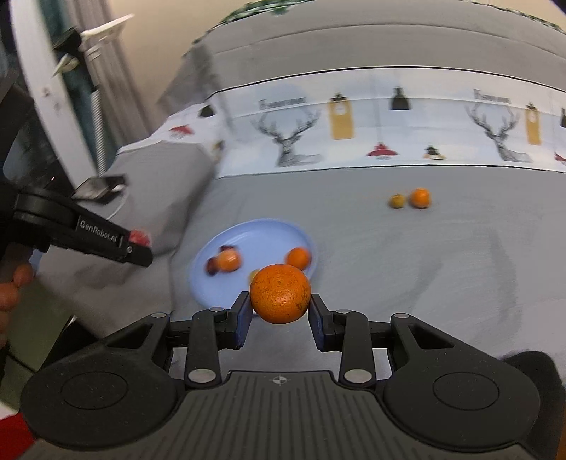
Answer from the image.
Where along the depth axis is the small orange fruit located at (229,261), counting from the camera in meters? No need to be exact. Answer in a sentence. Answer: The small orange fruit located at (229,261) sits about 0.41 m away.
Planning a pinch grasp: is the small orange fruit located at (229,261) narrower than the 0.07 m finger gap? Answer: yes
